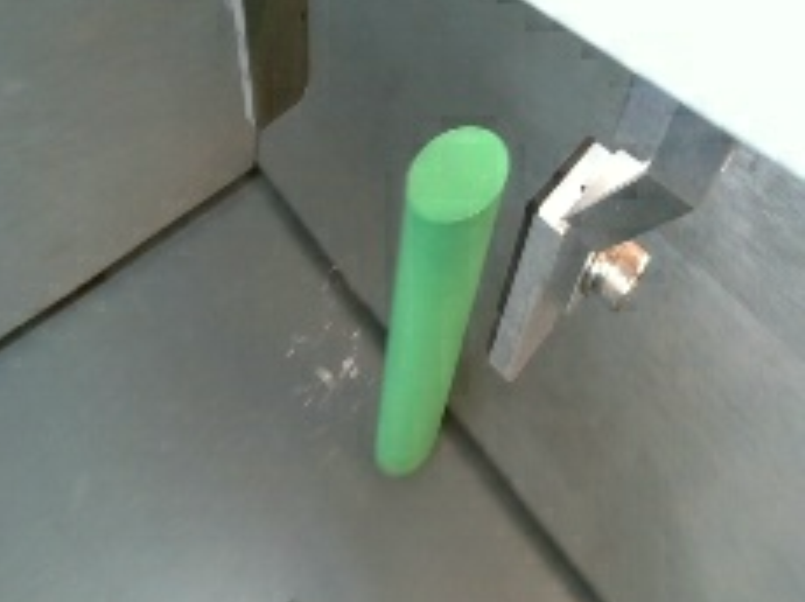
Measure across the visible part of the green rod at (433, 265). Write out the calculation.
Actual size ~ 15.2 cm
Edge pixels: (380, 467), (471, 126)
Apparent size = sqrt((471 - 380)**2 + (467 - 126)**2) = 353 px
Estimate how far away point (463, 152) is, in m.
0.193
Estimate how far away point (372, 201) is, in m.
0.339
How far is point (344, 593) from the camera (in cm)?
27.0
